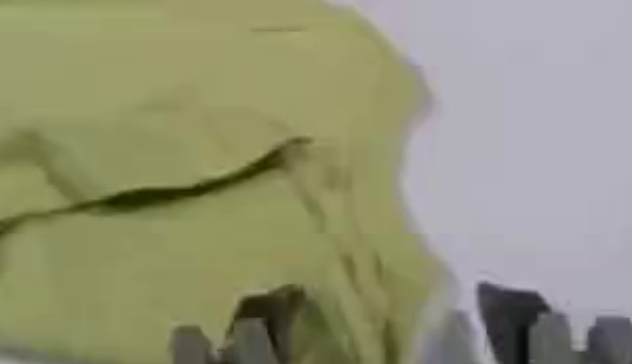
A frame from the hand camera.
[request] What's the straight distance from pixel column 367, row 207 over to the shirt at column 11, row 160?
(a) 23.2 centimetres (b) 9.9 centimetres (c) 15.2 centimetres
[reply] c
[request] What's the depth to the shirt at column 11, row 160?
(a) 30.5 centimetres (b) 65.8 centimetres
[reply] a
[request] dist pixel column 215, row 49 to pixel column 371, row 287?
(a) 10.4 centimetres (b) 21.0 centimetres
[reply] b
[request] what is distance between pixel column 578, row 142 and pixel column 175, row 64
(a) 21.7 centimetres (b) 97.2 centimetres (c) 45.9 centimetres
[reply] a
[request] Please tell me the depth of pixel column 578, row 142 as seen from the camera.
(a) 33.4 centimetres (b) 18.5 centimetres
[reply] a
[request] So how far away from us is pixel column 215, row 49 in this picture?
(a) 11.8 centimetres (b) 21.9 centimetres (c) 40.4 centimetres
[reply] c
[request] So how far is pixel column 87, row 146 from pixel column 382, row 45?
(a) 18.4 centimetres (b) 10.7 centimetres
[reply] a
